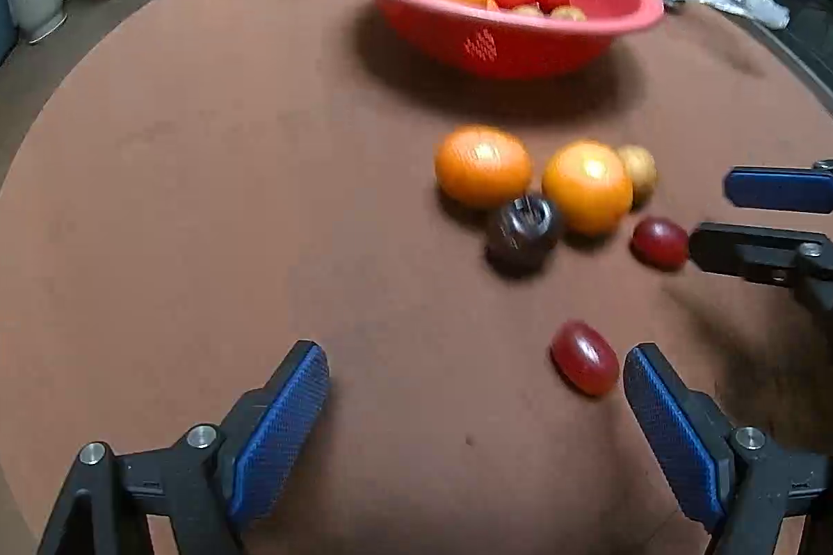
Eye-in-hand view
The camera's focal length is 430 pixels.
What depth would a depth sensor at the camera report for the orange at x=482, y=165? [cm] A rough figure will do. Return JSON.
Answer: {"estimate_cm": 16}
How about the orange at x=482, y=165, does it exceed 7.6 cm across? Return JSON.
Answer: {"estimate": false}
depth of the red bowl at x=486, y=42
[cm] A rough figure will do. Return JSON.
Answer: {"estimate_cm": 19}
